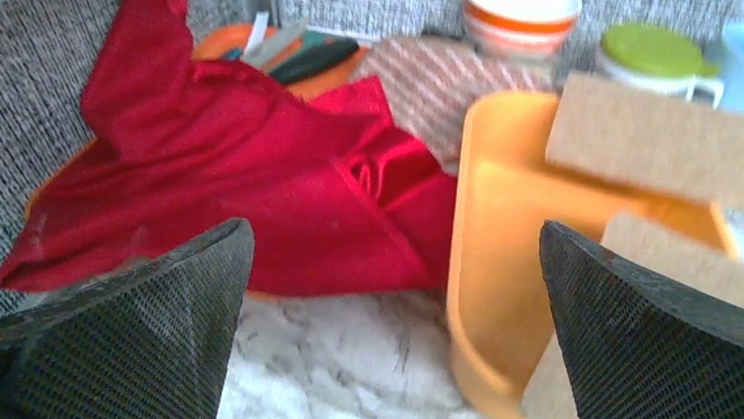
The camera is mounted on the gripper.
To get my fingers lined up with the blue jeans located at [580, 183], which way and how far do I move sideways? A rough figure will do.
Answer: I'd need a view that shows the blue jeans, and this one doesn't.
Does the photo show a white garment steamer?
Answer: Nope
Where in the image do you see a red cloth, and how far from the camera (in centimetres)?
Answer: [217, 180], 36 centimetres
Is the storage basket located at [504, 232] to the gripper's left or to its right?
Answer: Right.
